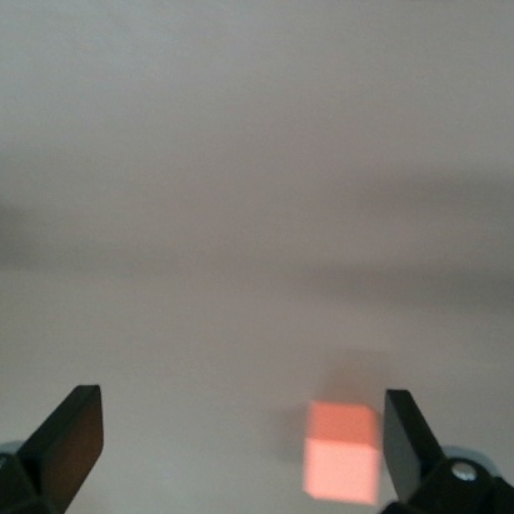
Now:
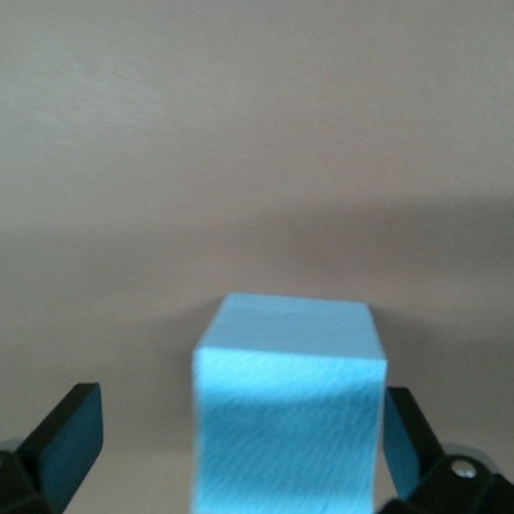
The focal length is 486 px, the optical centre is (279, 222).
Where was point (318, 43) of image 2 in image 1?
[376, 51]
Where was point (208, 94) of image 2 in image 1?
[319, 70]
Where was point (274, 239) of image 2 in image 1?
[342, 144]
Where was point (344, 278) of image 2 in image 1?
[373, 167]
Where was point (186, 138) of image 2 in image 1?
[306, 90]
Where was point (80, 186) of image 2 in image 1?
[250, 109]
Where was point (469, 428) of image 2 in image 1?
[423, 246]
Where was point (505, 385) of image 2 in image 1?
[443, 227]
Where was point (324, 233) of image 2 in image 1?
[366, 144]
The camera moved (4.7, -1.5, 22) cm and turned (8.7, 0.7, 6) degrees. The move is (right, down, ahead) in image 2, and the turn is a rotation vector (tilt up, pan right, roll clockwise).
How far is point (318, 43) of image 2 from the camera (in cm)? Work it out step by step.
Same point in image 1: (376, 51)
Lens distortion: small
With the camera's turn undone = (376, 51) rotated by (-8.7, -0.7, -6) degrees = (352, 122)
Parallax in y = 122 - 43 = 79 px
Pixels from centre = 122 - 222 = -100 px
Depth = (focal length × move down - pixels from centre × move ahead) / parallax = (486 × (-1.5) - (-100) × 22) / 79 = (-729 - (-2200)) / 79 = 1471 / 79 = 18.6 cm
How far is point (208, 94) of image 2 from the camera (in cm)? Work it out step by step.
Same point in image 1: (319, 70)
Lens distortion: small
With the camera's turn undone = (319, 70) rotated by (-8.7, -0.7, -6) degrees = (300, 145)
Parallax in x = 300 - 208 = 92 px
Pixels from centre = 300 - 279 = 21 px
Depth = (focal length × move right - pixels from centre × move ahead) / parallax = (486 × 4.7 - 21 × 22) / 92 = (2284.2 - 462) / 92 = 1822.2 / 92 = 19.8 cm
